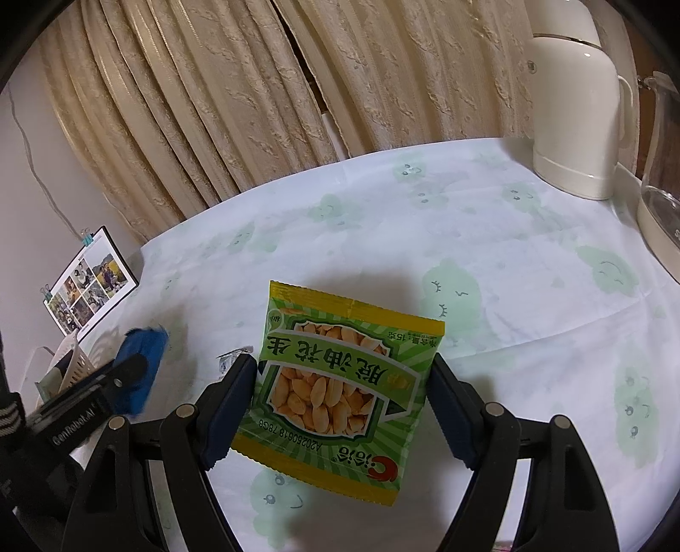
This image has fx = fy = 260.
[INFO] distance camera to the surface at column 449, row 118: 58.2 centimetres
[INFO] farther of the surface at column 454, row 350 and the surface at column 120, row 327: the surface at column 120, row 327
[INFO] depth at the surface at column 331, row 303: 12.4 centimetres
